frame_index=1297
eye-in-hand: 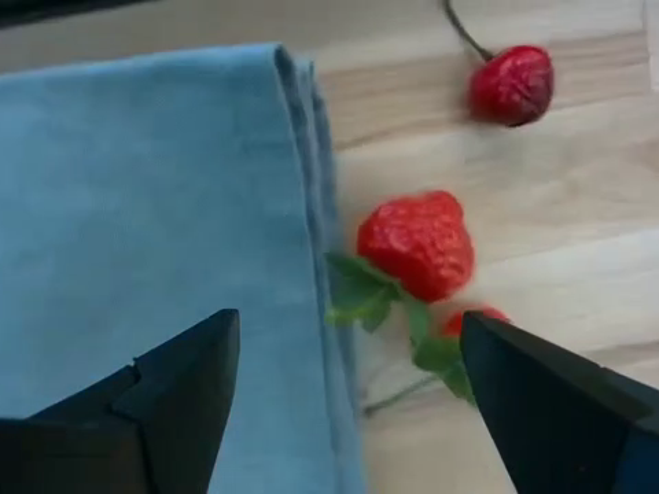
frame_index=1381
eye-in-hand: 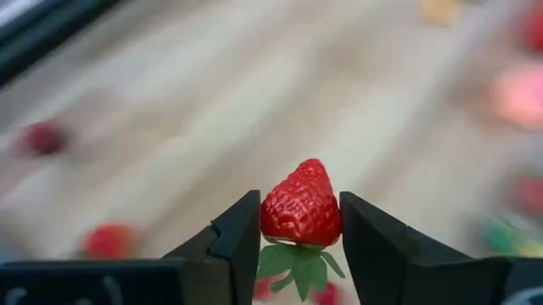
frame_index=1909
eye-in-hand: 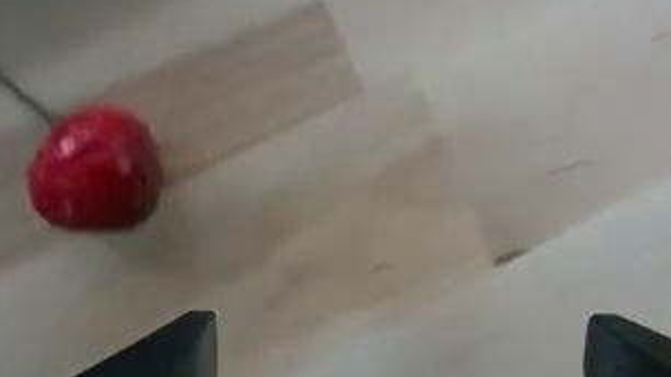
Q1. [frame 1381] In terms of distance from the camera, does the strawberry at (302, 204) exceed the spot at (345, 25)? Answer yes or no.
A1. No

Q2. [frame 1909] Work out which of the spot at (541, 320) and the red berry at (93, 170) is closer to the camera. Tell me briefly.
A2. The red berry at (93, 170).

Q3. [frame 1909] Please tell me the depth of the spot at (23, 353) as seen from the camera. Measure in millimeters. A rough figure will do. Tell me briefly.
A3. Depth: 133 mm.

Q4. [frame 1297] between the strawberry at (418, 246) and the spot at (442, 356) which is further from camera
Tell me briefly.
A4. I think the spot at (442, 356).

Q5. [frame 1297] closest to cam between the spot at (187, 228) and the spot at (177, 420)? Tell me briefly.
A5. The spot at (177, 420) is in front.

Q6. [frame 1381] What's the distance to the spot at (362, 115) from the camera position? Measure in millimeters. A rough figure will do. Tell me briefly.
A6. I'd say 237 mm.

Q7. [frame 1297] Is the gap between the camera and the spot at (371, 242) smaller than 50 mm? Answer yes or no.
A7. No

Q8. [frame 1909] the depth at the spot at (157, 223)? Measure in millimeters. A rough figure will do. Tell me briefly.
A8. Roughly 136 mm from the viewpoint.

